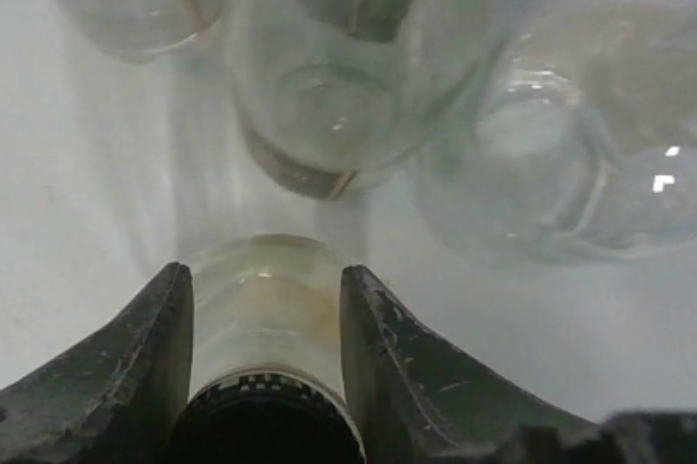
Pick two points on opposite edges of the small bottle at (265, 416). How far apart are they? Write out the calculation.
Actual size ≈ 2.2 cm
Edge pixels: (181, 416), (348, 416)
Apparent size = 348 − 181 = 167 px
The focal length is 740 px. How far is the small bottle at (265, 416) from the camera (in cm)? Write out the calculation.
Distance = focal length × actual size / apparent size = 740 × 2.2 / 167 = 9.7 cm
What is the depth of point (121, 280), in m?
0.352
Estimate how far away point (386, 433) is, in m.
0.092
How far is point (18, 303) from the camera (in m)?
0.350
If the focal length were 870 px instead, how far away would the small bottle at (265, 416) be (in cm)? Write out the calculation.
Distance = focal length × actual size / apparent size = 870 × 2.2 / 167 = 11.5 cm
